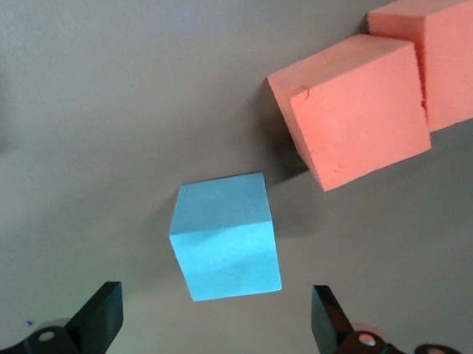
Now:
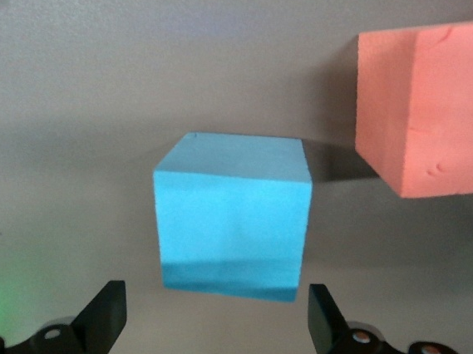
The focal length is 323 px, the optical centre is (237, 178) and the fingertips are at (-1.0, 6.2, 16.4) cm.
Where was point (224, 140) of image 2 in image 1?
[206, 186]
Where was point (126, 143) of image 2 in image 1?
[139, 209]
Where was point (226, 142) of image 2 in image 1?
[209, 191]
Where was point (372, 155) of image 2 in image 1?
[305, 161]
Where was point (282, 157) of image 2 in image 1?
[250, 197]
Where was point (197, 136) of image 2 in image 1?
[188, 189]
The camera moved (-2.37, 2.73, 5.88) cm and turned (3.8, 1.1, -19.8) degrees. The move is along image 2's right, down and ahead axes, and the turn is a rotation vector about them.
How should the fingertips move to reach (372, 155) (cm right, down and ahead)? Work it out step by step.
In image 1: (305, 161)
Lens distortion: small
With the camera's turn undone = (305, 161) rotated by (-3.8, -1.1, 19.8) degrees = (297, 205)
Disparity in x = 297 - 372 = -75 px
Pixels from centre = 297 - 237 = 60 px
Depth = (focal length * move right - pixels from centre * move ahead) / disparity = (323 * (-2.37) - 60 * 5.88) / (-75) = (-765.51 - 352.8) / (-75) = -1118.31 / (-75) = 14.9 cm
Right of the camera = (x - centre x) * depth / focal length = (372 - 237) * 14.9 / 323 = 6.2 cm
Down from the camera = (y - centre y) * depth / focal length = (155 - 178) * 14.9 / 323 = -1.1 cm
Offset = (right, down, depth) - fingertips = (6.2, -1.1, 14.9) - (-1.0, 6.2, 16.4) = (7.2, -7.3, -1.5) cm
Between the fingers? no
